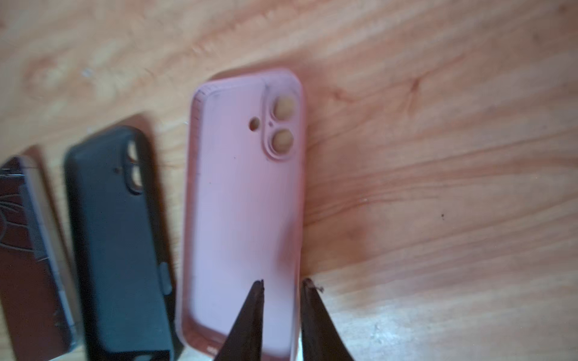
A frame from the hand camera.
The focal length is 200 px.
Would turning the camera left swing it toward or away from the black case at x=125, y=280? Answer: Toward
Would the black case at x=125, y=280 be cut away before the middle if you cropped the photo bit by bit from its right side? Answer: No
